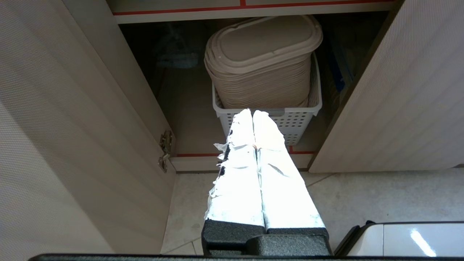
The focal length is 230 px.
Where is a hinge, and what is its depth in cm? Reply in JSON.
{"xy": [166, 137], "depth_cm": 63.8}
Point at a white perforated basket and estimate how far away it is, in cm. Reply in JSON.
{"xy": [292, 118], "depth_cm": 58.1}
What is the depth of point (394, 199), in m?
0.692
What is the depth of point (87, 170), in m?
0.337
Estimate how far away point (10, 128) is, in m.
0.231
